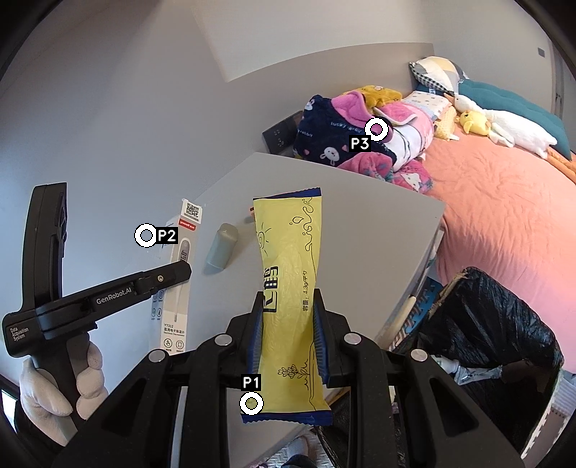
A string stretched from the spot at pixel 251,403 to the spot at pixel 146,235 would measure 50.2 cm.
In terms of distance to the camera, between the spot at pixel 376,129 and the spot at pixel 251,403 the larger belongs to the spot at pixel 376,129.
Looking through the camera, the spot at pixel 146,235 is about 45.6 cm away.
